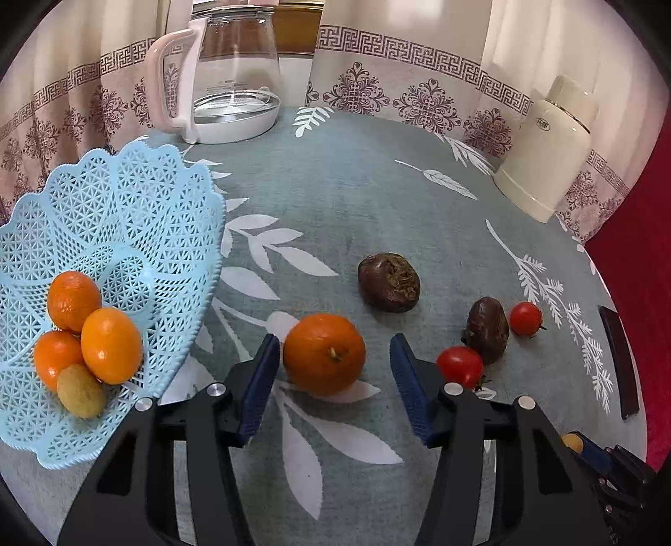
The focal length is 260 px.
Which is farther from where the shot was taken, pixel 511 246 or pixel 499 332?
pixel 511 246

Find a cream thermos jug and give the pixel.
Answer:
(549, 147)

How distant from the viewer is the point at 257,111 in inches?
11.01

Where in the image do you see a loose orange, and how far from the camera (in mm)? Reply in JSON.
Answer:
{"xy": [324, 354], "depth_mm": 107}

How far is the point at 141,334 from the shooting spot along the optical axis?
0.12m

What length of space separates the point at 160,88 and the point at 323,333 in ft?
0.98

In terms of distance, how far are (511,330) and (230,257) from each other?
22.1 cm

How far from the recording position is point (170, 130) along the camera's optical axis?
23.3 cm

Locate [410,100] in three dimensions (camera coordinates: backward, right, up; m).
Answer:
(-0.426, 0.160, 0.361)

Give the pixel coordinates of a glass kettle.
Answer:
[235,72]

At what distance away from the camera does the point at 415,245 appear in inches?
8.02

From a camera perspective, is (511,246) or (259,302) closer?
(259,302)

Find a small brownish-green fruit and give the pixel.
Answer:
[81,391]

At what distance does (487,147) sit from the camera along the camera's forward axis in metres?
0.49

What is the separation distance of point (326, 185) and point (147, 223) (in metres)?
0.16

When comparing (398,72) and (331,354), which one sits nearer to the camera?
(331,354)

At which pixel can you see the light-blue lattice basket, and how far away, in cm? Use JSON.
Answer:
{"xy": [125, 202], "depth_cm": 14.9}

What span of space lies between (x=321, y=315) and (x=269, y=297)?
4.7cm

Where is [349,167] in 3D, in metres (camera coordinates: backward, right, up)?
(-0.265, 0.018, 0.118)

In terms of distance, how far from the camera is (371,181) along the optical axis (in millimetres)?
254

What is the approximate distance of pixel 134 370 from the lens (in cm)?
9.3

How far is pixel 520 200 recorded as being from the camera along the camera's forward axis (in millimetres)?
313
